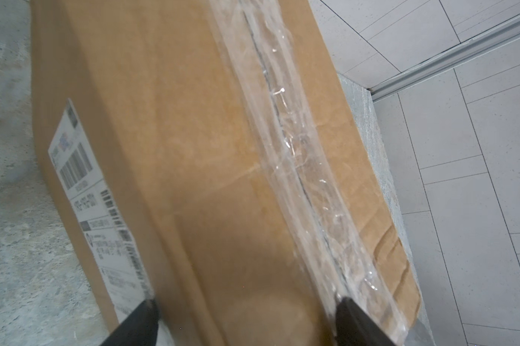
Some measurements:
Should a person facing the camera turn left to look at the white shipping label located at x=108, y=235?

No.

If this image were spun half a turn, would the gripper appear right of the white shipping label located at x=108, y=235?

No.

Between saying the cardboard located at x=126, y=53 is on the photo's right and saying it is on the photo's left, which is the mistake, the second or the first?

The first.

